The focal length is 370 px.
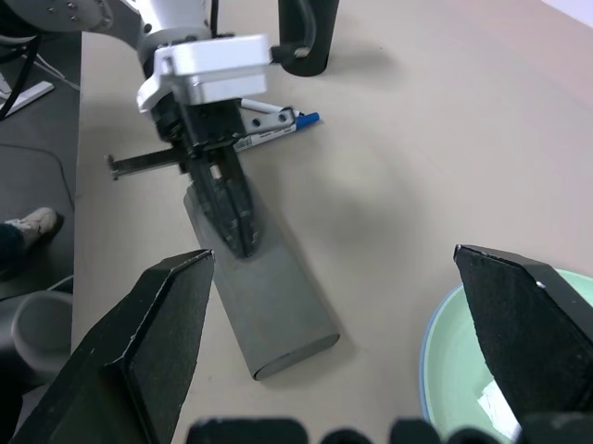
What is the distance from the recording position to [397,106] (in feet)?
1.390

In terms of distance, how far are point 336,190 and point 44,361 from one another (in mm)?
300

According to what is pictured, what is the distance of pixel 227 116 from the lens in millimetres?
238

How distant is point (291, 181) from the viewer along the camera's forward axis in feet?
1.118

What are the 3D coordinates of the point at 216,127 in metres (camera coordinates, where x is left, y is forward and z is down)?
(0.049, 0.235, -0.062)

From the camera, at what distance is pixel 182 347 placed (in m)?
0.080

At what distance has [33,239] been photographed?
109.6 cm

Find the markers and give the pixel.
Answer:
(282, 131)

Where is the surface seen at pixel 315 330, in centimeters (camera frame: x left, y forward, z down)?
(-1.5, 23.4, 6.9)

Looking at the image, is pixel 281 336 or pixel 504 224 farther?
pixel 504 224

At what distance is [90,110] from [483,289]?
17.15 inches

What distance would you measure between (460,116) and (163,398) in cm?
44.3

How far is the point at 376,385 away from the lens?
0.759 feet

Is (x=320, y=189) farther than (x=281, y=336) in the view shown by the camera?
Yes

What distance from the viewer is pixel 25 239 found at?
107.1cm

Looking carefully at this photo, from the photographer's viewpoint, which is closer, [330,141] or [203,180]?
[203,180]

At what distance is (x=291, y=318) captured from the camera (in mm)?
238

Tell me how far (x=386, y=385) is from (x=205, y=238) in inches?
6.34
